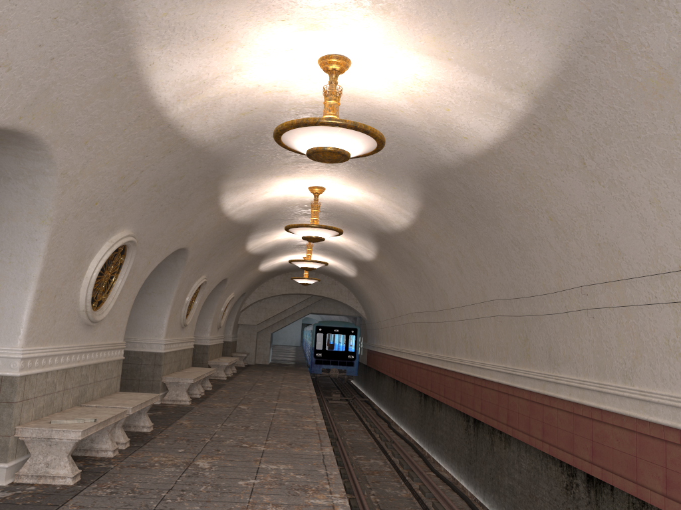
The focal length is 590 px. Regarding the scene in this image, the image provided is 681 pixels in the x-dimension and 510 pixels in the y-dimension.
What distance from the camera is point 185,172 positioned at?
23.9 feet

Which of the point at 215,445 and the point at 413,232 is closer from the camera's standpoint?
the point at 215,445

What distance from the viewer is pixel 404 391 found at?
16.6m

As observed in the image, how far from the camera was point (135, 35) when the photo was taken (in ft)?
13.7

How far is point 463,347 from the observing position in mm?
10666

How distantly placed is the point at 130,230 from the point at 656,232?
574 centimetres

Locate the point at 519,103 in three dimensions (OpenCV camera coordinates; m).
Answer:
(1.52, -1.28, 5.01)

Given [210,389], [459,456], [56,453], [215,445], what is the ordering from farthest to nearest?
1. [210,389]
2. [459,456]
3. [215,445]
4. [56,453]

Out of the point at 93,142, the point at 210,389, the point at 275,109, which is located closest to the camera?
the point at 93,142

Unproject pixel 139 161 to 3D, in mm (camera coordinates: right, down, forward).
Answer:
(-2071, -972, 6093)

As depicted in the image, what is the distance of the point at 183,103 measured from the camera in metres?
5.55

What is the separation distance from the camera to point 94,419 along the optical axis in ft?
19.6

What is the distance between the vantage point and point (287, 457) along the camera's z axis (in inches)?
284

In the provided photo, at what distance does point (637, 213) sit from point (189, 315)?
34.9 ft

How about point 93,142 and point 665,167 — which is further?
point 93,142

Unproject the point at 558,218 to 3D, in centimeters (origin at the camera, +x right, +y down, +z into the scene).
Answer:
(218, -36, 590)

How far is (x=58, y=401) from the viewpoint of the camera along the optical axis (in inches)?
254

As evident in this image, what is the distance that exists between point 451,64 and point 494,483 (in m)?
6.58

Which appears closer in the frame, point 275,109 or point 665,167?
point 665,167

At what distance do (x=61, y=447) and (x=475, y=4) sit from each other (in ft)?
17.2

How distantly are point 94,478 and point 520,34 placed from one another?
548cm

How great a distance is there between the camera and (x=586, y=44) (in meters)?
3.91

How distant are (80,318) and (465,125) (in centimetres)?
484
